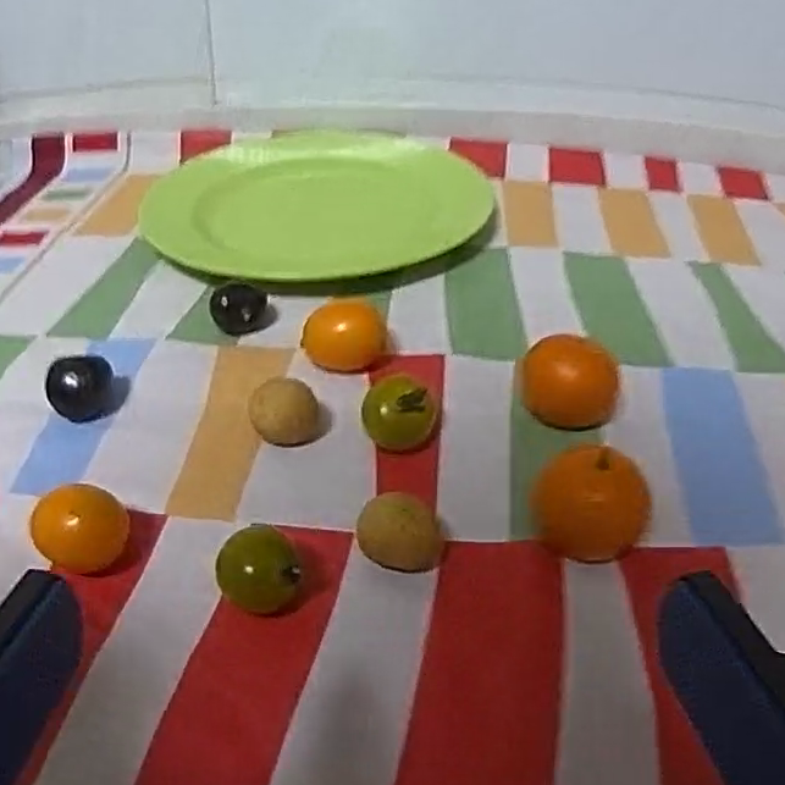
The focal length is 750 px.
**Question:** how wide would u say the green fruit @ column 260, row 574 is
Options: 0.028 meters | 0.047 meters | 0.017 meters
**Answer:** 0.028 meters

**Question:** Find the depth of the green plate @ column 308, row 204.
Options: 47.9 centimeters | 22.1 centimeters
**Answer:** 47.9 centimeters

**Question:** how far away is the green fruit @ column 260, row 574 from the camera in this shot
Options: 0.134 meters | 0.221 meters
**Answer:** 0.221 meters

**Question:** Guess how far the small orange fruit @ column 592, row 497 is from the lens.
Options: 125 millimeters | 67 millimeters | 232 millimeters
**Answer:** 232 millimeters

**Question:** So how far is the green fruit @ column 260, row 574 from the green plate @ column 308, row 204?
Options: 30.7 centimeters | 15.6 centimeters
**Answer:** 30.7 centimeters

